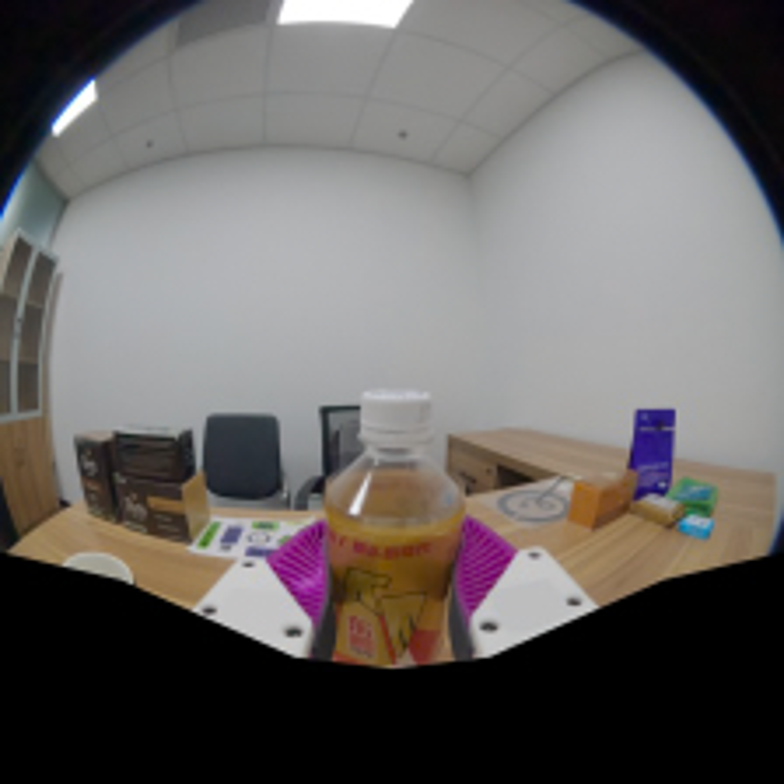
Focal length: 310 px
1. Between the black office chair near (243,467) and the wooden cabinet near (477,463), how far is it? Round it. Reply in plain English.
It comes to 103 centimetres.
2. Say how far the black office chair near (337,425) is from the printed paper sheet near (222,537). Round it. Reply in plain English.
It comes to 94 centimetres.
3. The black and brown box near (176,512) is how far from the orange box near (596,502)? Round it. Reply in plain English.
65 centimetres
